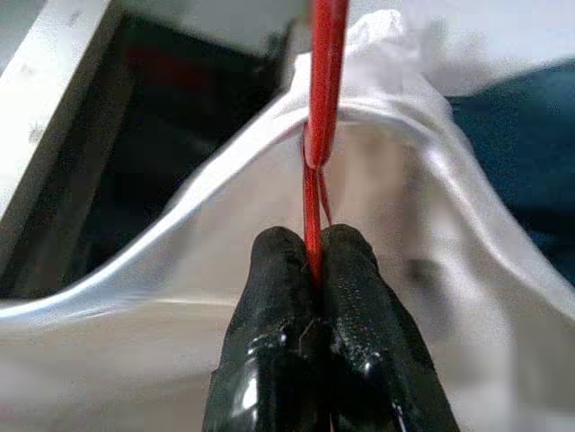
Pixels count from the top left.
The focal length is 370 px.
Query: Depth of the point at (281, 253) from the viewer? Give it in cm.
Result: About 7.5 centimetres
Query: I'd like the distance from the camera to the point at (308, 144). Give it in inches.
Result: About 3.2 inches
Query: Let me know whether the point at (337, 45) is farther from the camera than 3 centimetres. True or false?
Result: True
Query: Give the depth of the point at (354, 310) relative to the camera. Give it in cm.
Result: About 6.3 centimetres
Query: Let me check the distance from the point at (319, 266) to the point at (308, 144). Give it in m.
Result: About 0.028 metres
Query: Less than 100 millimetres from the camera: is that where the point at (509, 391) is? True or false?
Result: False
